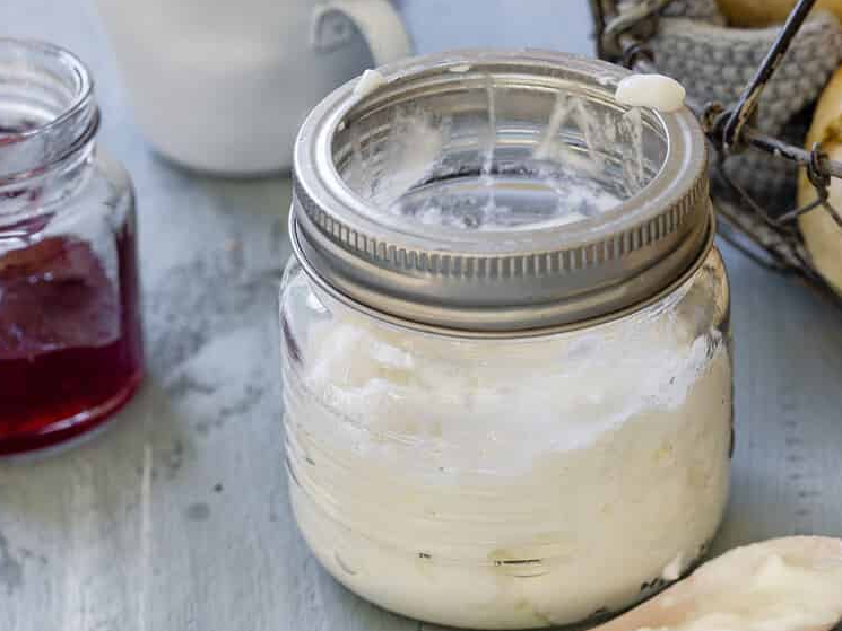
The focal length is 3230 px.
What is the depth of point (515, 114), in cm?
69.0
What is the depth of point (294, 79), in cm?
79.7
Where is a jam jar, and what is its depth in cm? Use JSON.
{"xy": [504, 342], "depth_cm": 64.4}
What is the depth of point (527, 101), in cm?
68.8
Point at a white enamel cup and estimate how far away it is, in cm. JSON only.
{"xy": [245, 33], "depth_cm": 78.3}
